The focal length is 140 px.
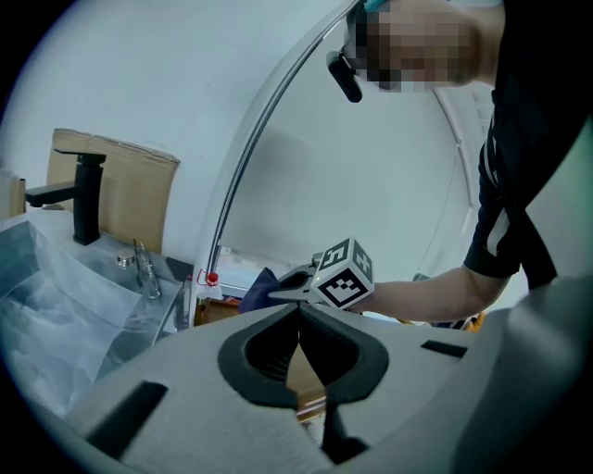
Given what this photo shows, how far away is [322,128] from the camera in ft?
1.601

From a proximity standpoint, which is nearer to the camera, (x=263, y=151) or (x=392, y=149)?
(x=263, y=151)

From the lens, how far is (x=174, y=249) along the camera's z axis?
265mm

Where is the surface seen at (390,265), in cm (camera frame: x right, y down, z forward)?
(69.6, 23.0, 90.5)

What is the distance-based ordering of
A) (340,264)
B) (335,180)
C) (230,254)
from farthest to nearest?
(230,254) > (335,180) > (340,264)

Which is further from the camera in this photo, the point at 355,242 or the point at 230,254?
the point at 230,254

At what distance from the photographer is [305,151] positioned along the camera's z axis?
19.66 inches

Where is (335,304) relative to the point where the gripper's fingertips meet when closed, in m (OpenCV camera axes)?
(0.052, 0.052, 0.083)

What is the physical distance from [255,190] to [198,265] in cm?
31.5

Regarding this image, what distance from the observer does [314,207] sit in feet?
1.911

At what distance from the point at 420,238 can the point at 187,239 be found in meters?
1.481

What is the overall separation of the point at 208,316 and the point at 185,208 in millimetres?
272

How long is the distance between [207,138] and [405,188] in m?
1.020

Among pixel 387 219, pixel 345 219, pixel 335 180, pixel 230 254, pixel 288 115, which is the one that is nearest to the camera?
pixel 288 115

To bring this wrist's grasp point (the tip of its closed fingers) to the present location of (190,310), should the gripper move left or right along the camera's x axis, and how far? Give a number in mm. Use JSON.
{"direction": "left", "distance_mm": 299}

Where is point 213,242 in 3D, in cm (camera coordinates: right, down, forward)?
(-32.4, 3.1, 50.3)

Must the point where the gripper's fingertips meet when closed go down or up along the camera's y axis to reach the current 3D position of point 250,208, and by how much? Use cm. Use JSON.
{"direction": "up", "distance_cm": 14.9}

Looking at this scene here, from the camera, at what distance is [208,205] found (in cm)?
26.7

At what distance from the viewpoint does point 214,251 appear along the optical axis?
1.735ft

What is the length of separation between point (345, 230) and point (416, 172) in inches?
28.08

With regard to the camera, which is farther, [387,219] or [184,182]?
[387,219]

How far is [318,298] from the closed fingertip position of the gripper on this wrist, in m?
0.112

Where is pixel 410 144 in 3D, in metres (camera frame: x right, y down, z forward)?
(0.729, -0.574, 0.656)

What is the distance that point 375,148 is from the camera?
0.589 m

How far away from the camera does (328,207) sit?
0.603 m

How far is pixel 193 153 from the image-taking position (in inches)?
8.69

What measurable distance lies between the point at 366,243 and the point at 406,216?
40.1 centimetres
